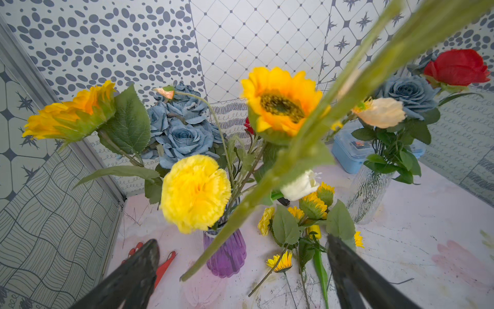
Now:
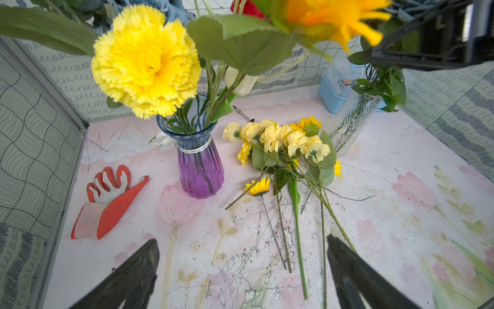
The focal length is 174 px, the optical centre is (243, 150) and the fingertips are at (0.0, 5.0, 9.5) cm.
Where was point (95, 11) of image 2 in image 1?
[150, 147]
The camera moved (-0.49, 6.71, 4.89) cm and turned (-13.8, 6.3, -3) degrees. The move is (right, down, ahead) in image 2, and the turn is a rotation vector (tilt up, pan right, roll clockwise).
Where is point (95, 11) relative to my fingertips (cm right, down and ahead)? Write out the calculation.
Match in image 1: (150, 147)
Lens distortion: small, but non-square pixels can throw off triangulation
Depth by eye ~ 18.2 cm
Right of the camera ~ -15.6 cm
Down from the camera ~ -13.7 cm
From the fingertips = (right, down, depth) - fingertips = (-15.6, -13.7, 18.2) - (0.0, 5.0, 9.5) = (-15.6, -18.7, 8.7) cm
Between the fingers? no
